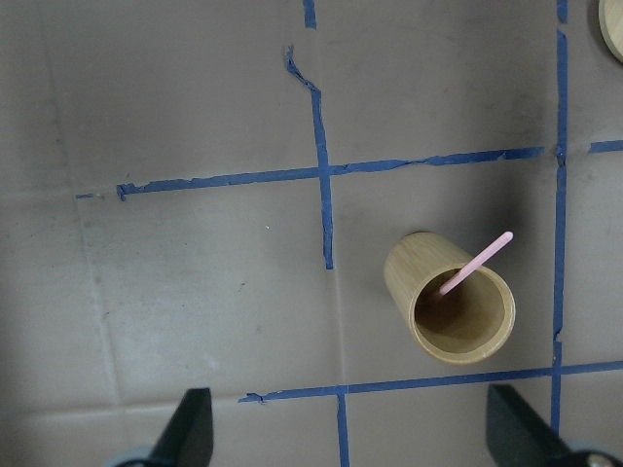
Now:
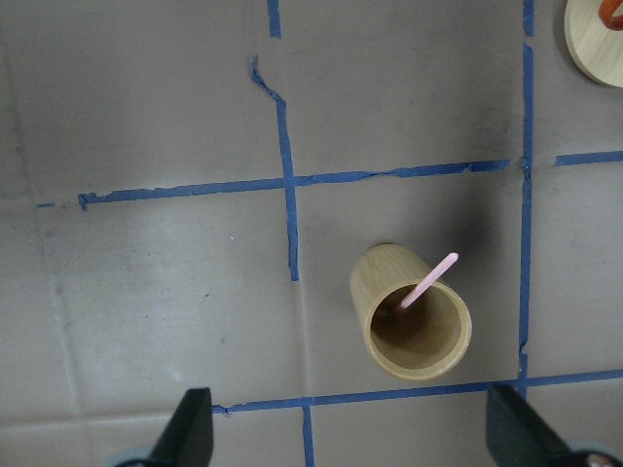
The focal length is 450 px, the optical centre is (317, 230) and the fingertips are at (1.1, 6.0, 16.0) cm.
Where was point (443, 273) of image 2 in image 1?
[491, 256]
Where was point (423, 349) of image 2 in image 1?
[464, 334]
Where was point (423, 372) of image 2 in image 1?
[467, 356]
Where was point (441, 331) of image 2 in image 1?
[481, 316]
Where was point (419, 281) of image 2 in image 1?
[463, 265]
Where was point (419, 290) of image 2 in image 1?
[462, 274]
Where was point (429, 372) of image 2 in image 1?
[473, 356]
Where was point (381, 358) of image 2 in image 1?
[424, 342]
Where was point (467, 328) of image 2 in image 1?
[511, 312]
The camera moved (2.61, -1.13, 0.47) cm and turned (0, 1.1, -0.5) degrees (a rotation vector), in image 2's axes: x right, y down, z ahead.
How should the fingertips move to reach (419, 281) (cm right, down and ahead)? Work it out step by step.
Match in image 1: (463, 265)
Lens distortion: small
With the camera's turn undone = (463, 265) rotated by (0, -1.1, 0.5) degrees = (453, 266)
Disparity in x = 453 - 419 = 34 px
Pixels from centre = 453 - 317 = 136 px
Depth = (focal length · move right - pixels from centre · move ahead) / disparity = (450 · 2.61 - 136 · 0.47) / 34 = (1174.5 - 63.92) / 34 = 1110.58 / 34 = 32.7 cm
Right of the camera = (x - centre x) · depth / focal length = (419 - 317) · 32.7 / 450 = 7.4 cm
Down from the camera = (y - centre y) · depth / focal length = (281 - 230) · 32.7 / 450 = 3.7 cm
From the fingertips = (right, down, depth) - fingertips = (7.4, 3.7, 32.7) - (1.1, 6.0, 16.0) = (6.3, -2.3, 16.7) cm
Between the fingers? no
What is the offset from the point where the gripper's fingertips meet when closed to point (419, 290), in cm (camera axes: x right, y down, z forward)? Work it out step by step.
Match in image 1: (462, 274)
Lens distortion: small
With the camera's turn undone = (462, 274) rotated by (0, -1.1, 0.5) degrees = (452, 275)
Disparity in x = 452 - 419 = 33 px
Pixels from centre = 452 - 317 = 135 px
Depth = (focal length · move right - pixels from centre · move ahead) / disparity = (450 · 2.61 - 135 · 0.47) / 33 = (1174.5 - 63.45) / 33 = 1111.05 / 33 = 33.7 cm
Right of the camera = (x - centre x) · depth / focal length = (419 - 317) · 33.7 / 450 = 7.6 cm
Down from the camera = (y - centre y) · depth / focal length = (290 - 230) · 33.7 / 450 = 4.5 cm
From the fingertips = (right, down, depth) - fingertips = (7.6, 4.5, 33.7) - (1.1, 6.0, 16.0) = (6.5, -1.5, 17.7) cm
Between the fingers? no
